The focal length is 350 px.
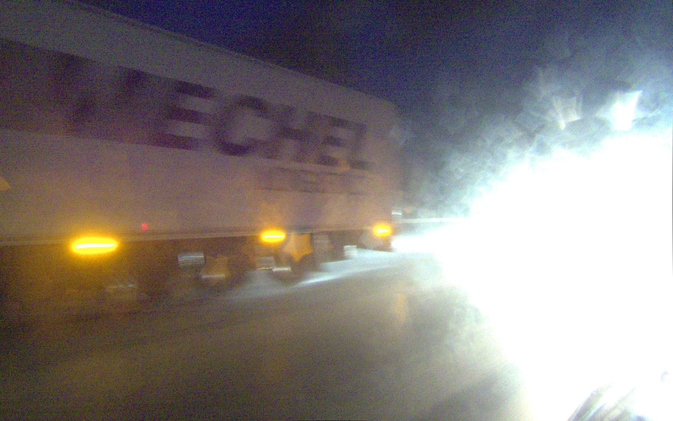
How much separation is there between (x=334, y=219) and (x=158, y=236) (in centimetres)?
337

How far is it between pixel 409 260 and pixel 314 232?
3.01m

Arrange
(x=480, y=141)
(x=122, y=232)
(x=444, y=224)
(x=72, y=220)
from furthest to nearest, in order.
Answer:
(x=480, y=141)
(x=444, y=224)
(x=122, y=232)
(x=72, y=220)

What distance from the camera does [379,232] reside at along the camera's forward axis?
7982 mm

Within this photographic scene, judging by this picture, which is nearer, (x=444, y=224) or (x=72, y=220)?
(x=72, y=220)

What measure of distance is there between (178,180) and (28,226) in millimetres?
1816

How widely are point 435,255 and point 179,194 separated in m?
8.21

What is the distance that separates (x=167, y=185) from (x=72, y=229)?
128cm

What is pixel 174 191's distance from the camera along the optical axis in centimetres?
521

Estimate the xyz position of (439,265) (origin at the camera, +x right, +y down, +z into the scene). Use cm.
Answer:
(284, 150, 923)

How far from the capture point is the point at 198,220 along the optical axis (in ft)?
17.7

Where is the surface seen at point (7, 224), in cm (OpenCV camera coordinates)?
(-372, 20, 400)

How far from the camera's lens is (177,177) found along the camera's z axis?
5.27 m

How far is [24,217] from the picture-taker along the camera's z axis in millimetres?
4097

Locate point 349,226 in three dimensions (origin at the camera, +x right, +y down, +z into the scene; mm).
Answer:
(390, 414, 7543)

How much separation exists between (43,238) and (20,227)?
0.83 feet

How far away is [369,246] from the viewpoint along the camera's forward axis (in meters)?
7.83

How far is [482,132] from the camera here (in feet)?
204

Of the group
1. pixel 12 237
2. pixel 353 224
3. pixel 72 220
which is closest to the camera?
pixel 12 237

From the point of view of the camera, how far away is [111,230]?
15.3ft

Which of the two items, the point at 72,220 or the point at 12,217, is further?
the point at 72,220

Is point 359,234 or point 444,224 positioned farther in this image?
point 444,224

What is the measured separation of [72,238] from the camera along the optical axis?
4.37m
